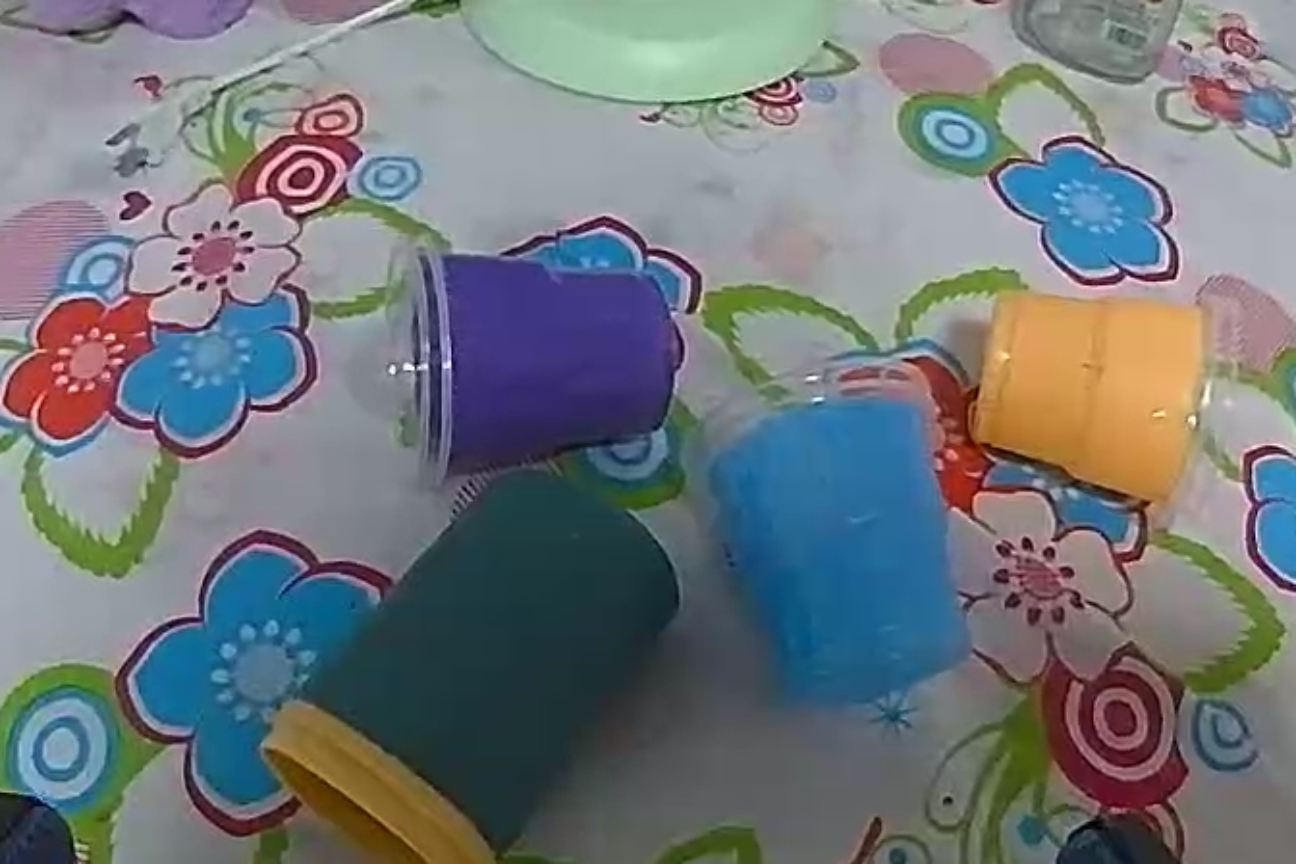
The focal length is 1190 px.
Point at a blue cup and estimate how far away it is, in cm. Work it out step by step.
Position in the image: (836, 548)
Edges: (813, 399), (859, 706)
Size in the image = √((859 - 813)² + (706 - 399)²) = 310 px
True size ≈ 8.4 cm
Distance = focal length · true size / size in the image = 1190 · 8.4 / 310 = 32.2 cm
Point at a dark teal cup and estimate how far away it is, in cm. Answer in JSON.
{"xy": [475, 674], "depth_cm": 28.5}
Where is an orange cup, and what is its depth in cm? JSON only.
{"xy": [1092, 392], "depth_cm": 34.0}
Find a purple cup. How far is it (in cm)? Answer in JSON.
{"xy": [544, 365], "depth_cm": 34.5}
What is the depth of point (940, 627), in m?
0.305
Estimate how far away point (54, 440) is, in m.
0.391
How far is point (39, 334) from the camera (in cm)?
42.0
